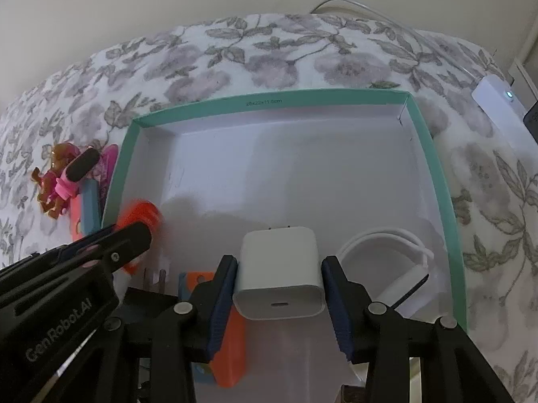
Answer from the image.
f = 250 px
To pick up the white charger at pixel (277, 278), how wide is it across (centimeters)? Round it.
4 cm

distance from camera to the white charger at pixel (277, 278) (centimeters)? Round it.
10 cm

